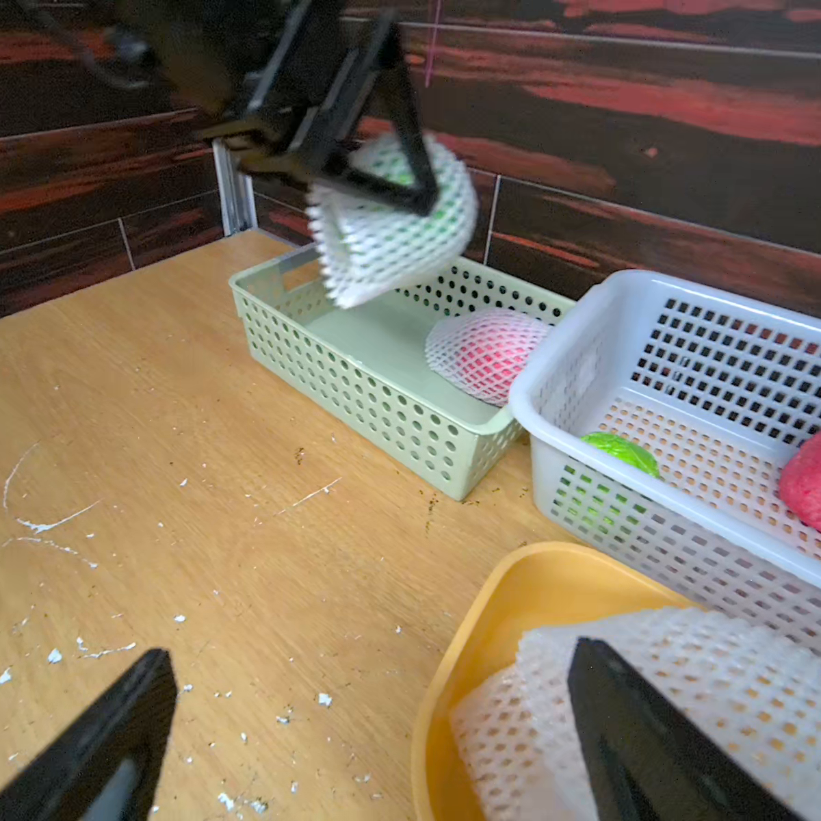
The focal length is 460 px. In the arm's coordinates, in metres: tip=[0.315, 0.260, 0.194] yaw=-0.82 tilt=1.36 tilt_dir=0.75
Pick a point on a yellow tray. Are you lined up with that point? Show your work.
Yellow tray: at (482, 603)
Spot straight below the gripper: below the image
Error right in the image ≈ 0.062 m
Error up in the image ≈ 0.081 m
Image right, in the arm's axes = (cos(yaw), sin(yaw)) = (cos(-0.82), sin(-0.82)) = (0.682, -0.731)
Image up, in the arm's axes = (-sin(yaw), cos(yaw)) = (0.731, 0.682)
Move = error right × image right + error up × image up = 0.062 × (0.682, -0.731) + 0.081 × (0.731, 0.682) = (0.101, 0.010) m
Goal = tip + move = (0.315, 0.260) + (0.101, 0.010) = (0.416, 0.270) m
Length of the move = √(0.101² + 0.010²) = 0.101 m
Lined up (within 0.02 m)? 0.101 ≥ 0.02, so no
